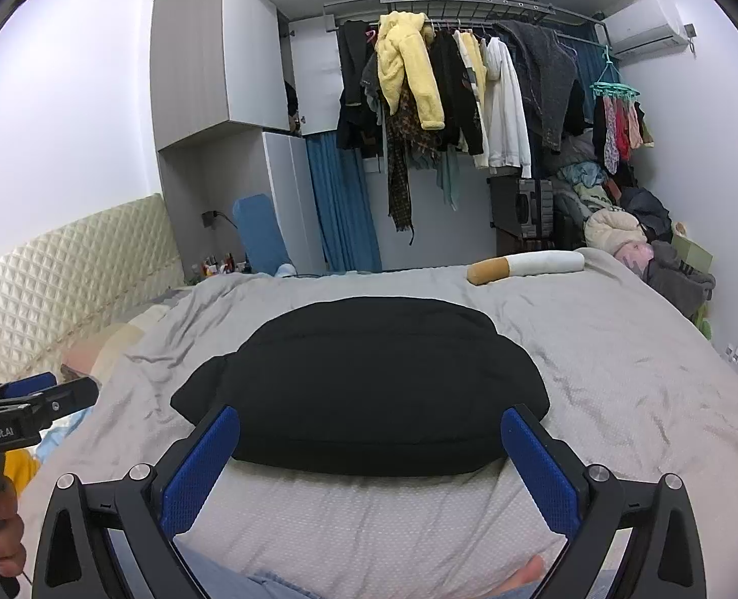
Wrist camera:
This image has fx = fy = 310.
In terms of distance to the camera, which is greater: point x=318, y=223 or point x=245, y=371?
Point x=318, y=223
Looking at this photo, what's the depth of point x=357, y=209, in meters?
2.38 metres
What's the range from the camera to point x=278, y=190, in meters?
1.66 metres
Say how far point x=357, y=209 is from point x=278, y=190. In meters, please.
0.84 metres
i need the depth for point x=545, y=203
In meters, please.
1.73 metres
